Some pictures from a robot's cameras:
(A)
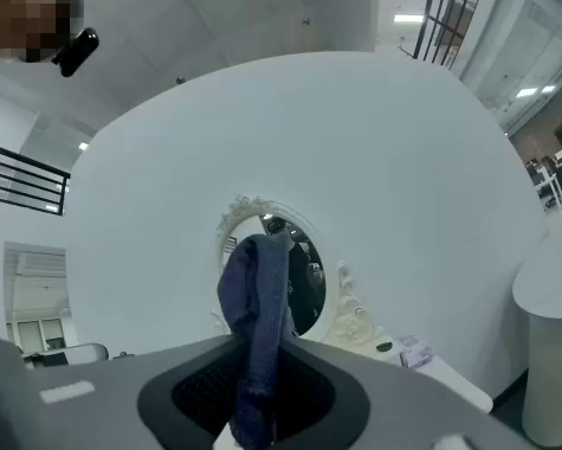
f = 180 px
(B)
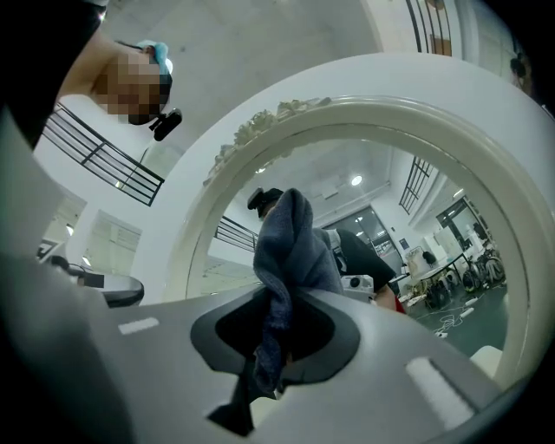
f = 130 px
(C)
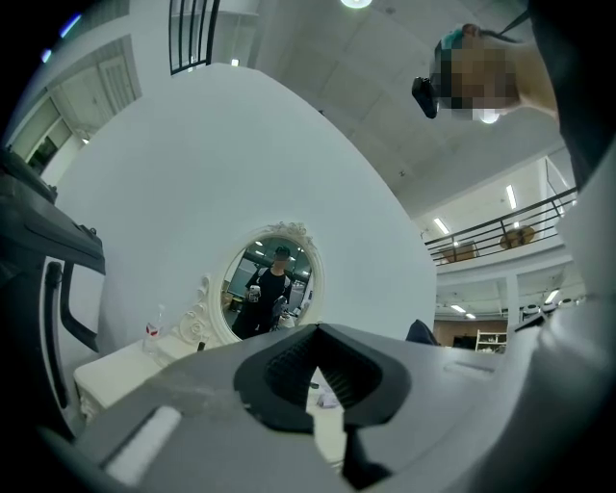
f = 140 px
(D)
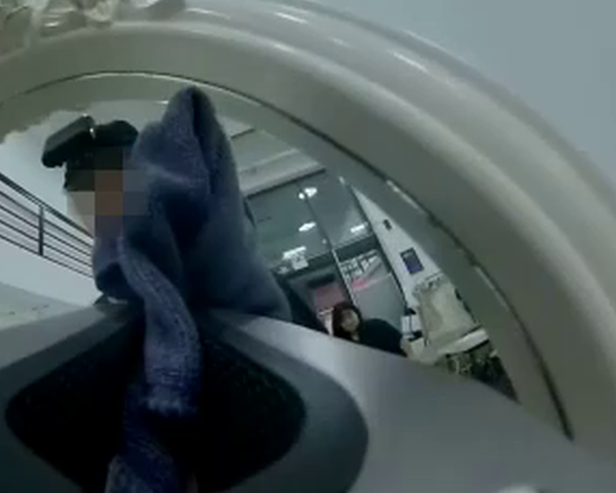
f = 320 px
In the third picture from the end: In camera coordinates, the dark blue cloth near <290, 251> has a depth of 10 cm.
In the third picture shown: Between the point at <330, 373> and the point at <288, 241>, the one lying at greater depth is the point at <288, 241>.
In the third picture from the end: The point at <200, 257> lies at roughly 24 cm from the camera.
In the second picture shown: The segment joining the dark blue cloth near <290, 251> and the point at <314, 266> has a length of 3 cm.
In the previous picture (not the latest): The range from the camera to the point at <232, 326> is 55 cm.
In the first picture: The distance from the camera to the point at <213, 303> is 71 cm.
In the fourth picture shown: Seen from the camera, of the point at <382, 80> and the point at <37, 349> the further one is the point at <382, 80>.
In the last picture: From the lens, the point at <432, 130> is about 11 cm away.
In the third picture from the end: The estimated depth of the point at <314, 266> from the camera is 11 cm.
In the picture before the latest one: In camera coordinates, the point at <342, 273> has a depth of 85 cm.
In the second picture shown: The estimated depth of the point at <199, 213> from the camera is 24 cm.
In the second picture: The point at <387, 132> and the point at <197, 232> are 36 cm apart.
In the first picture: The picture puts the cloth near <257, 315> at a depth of 9 cm.
